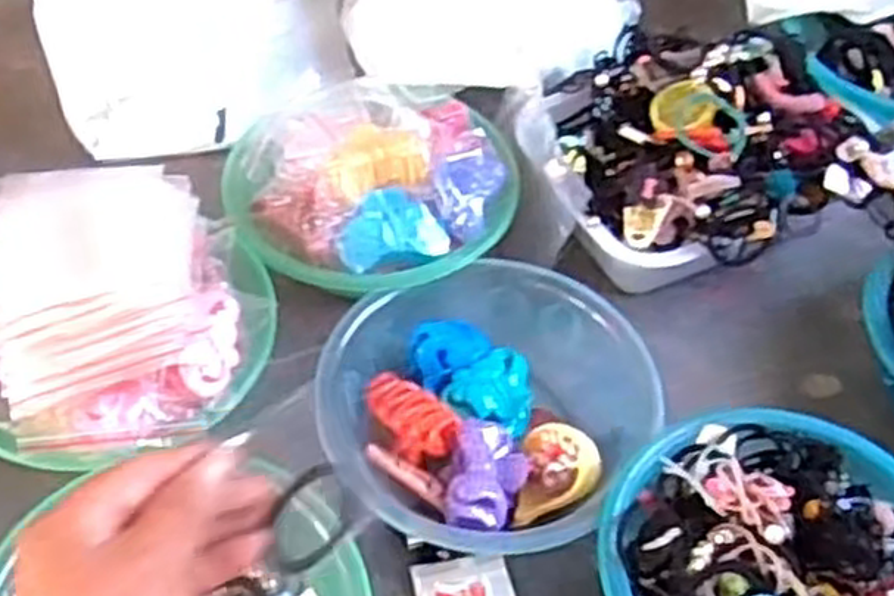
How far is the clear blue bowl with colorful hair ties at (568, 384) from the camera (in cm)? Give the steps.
Edge pixels: (314, 410), (666, 410)
Physical size ≈ 26.0 cm
Apparent size = 666 - 314 = 352 px
Focal length ≈ 1030 px
Depth = focal length · physical size / apparent size = 1030 · 26.0 / 352 = 76.1 cm
